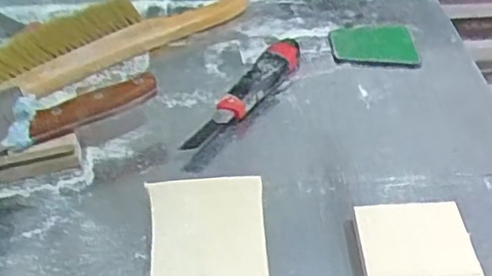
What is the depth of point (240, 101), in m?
0.61
